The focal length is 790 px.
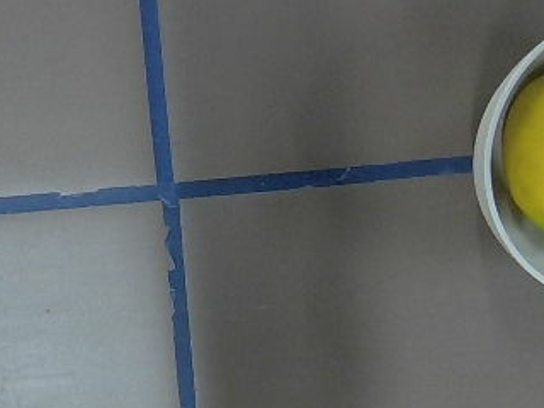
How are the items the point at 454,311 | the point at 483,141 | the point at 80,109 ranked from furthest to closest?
the point at 454,311, the point at 80,109, the point at 483,141

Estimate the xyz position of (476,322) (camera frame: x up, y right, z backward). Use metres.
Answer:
(-0.072, 0.124, -0.492)

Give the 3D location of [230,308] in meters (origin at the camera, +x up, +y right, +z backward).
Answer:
(-0.063, -0.025, -0.471)

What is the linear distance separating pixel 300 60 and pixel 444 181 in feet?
0.365

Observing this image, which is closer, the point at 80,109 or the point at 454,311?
the point at 80,109

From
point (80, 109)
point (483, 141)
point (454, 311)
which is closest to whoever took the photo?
point (483, 141)

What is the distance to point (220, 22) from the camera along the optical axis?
46.0cm

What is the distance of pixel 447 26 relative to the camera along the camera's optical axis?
47.8 cm

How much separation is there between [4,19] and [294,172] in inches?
7.36

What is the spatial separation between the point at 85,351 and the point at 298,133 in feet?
0.593

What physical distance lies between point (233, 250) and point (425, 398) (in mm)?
151

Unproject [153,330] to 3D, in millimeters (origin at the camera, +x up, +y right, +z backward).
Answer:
(-76, -71, -466)

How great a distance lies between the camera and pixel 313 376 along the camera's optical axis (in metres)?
0.481

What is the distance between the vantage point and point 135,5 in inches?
17.82

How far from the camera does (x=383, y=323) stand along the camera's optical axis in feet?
1.588

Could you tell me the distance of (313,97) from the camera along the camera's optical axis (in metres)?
0.470

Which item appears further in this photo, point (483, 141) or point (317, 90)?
point (317, 90)

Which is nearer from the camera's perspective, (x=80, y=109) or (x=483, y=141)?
(x=483, y=141)

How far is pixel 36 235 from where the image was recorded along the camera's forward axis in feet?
1.486

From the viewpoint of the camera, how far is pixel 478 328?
0.492m

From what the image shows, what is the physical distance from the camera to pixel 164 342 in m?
0.468

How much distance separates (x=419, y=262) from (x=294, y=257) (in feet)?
0.246

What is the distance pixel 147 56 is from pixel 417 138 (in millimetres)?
164
